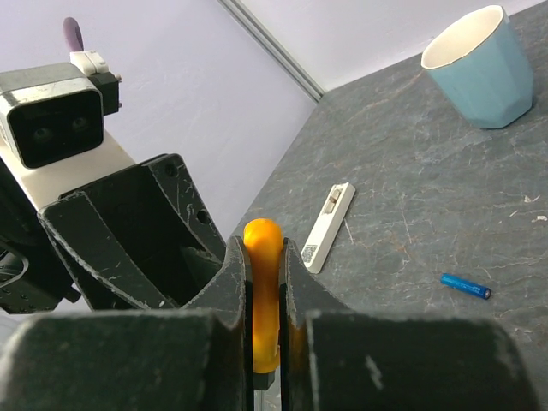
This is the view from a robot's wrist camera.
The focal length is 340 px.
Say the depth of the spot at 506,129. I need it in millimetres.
371 mm
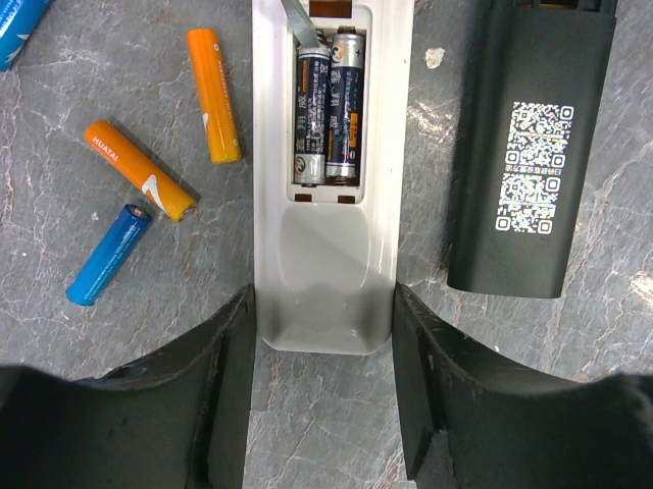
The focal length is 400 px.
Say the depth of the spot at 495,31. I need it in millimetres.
122 mm
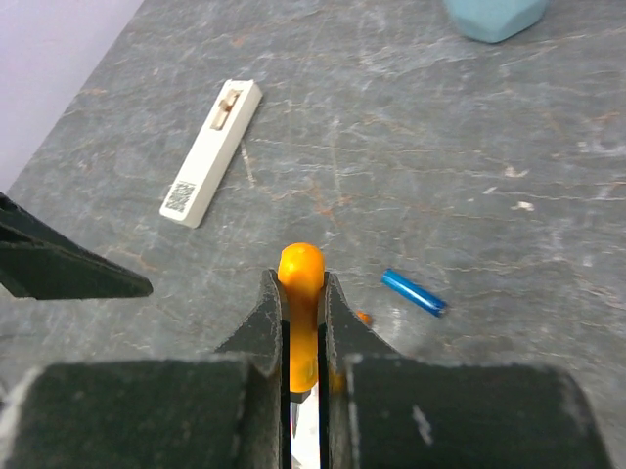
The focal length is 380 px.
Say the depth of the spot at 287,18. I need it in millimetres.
405 mm
